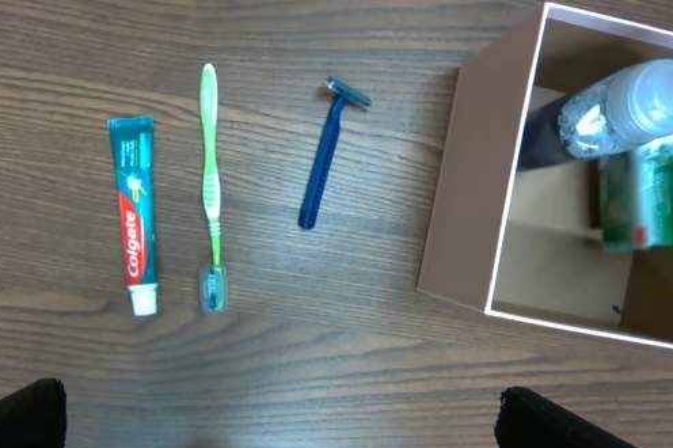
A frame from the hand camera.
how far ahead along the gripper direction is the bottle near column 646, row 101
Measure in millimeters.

Around 172 mm to go.

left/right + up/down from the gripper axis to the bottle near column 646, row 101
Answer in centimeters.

It's 19.3 cm to the right and 3.9 cm up in the gripper's frame.

